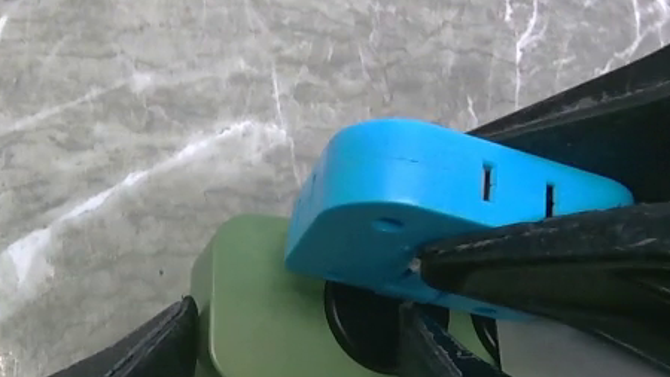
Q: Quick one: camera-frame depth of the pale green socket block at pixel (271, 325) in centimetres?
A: Approximately 14.3 cm.
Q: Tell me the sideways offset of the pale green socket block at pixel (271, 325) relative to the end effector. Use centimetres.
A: 0.6 cm left.
